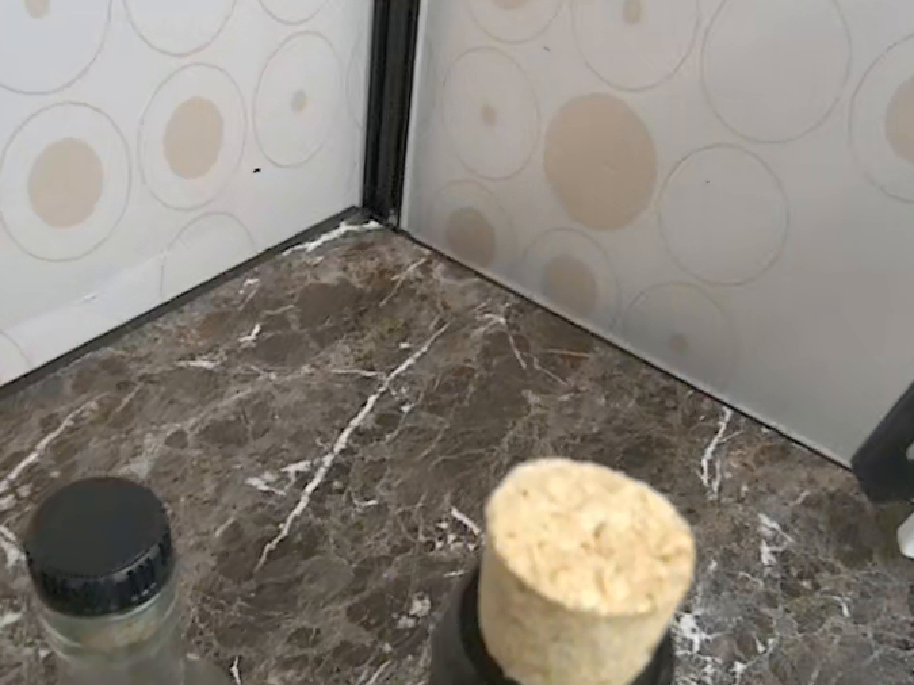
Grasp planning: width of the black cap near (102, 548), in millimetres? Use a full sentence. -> The true width of the black cap near (102, 548) is 28 millimetres.
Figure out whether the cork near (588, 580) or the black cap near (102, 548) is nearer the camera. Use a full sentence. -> Of the black cap near (102, 548) and the cork near (588, 580), the shallower in depth is the cork.
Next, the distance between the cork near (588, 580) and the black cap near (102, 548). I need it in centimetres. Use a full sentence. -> The distance of the cork near (588, 580) from the black cap near (102, 548) is about 12.6 centimetres.
